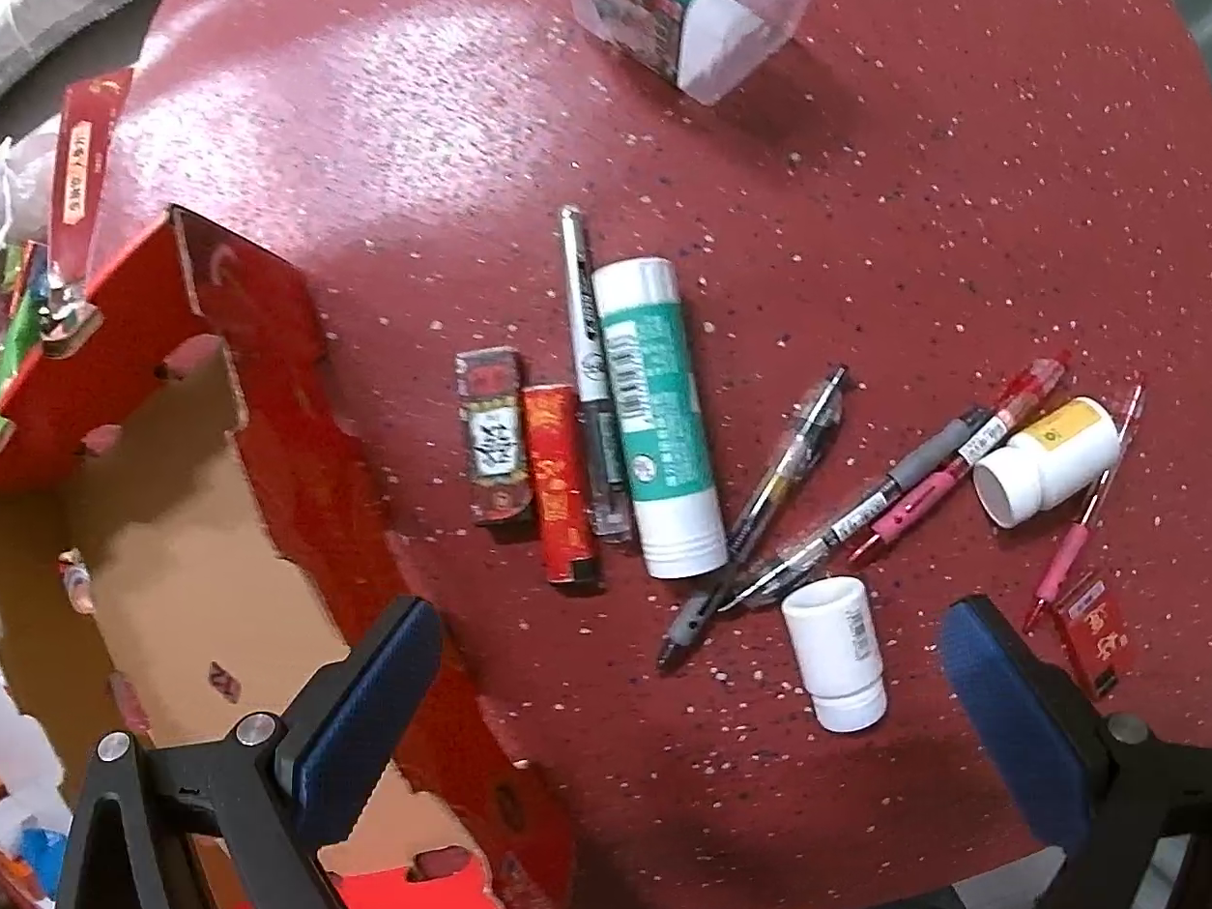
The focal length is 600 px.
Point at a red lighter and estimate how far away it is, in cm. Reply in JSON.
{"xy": [551, 406], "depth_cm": 22.4}
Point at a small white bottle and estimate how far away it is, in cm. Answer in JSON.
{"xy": [830, 611], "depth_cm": 21.0}
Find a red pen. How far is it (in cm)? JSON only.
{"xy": [1024, 394], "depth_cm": 23.9}
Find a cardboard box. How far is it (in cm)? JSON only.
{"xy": [181, 450], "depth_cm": 21.6}
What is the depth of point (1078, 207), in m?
0.25
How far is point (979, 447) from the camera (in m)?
0.24
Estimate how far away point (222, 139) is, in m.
0.22
